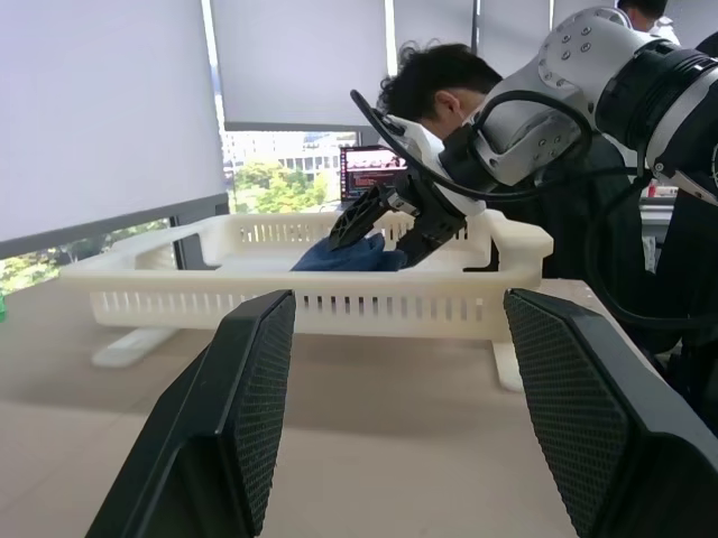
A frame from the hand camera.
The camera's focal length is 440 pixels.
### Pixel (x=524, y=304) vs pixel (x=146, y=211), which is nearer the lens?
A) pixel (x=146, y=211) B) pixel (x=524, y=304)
B) pixel (x=524, y=304)

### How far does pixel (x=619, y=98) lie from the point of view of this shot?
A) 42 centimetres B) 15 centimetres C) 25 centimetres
C) 25 centimetres

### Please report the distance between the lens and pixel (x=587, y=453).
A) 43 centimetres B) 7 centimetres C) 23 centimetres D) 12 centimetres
B) 7 centimetres

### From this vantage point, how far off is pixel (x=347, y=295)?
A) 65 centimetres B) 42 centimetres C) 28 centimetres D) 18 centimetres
C) 28 centimetres

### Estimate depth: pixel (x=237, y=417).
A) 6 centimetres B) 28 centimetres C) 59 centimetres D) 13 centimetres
A) 6 centimetres

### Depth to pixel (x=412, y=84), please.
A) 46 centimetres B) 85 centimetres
B) 85 centimetres

